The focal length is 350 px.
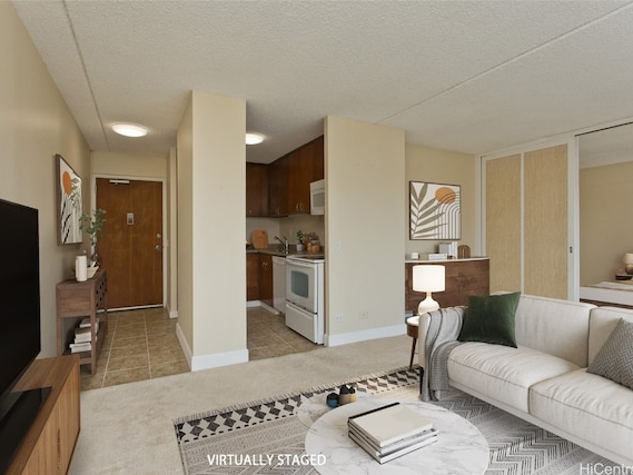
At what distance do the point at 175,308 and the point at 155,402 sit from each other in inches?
100

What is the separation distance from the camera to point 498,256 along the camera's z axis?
535cm

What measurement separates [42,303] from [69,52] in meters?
1.78

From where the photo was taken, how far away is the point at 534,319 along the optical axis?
2494 millimetres

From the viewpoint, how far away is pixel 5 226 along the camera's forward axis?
131 cm

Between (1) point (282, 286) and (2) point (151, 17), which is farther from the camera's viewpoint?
(1) point (282, 286)

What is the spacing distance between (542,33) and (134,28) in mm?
2589

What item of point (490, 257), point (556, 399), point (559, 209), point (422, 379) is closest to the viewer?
point (556, 399)

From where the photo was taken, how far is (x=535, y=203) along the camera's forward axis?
15.9 ft

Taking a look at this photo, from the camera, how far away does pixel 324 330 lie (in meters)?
3.82

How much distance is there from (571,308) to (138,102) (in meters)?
3.97

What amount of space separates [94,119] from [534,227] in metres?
5.69

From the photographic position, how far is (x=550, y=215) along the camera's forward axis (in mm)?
4675

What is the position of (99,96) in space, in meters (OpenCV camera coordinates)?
(-1.97, -1.29, 3.14)

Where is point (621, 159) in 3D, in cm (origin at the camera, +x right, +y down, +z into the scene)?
(469, -120, 535)

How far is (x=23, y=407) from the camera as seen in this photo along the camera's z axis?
135 centimetres

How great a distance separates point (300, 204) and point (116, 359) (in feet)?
9.51

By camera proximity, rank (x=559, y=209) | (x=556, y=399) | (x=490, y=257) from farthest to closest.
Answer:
(x=490, y=257) → (x=559, y=209) → (x=556, y=399)

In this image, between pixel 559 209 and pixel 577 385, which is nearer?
pixel 577 385

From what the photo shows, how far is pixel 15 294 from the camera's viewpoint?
139cm

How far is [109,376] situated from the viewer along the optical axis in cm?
295

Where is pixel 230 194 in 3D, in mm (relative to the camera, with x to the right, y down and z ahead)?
(-797, -403, 3217)
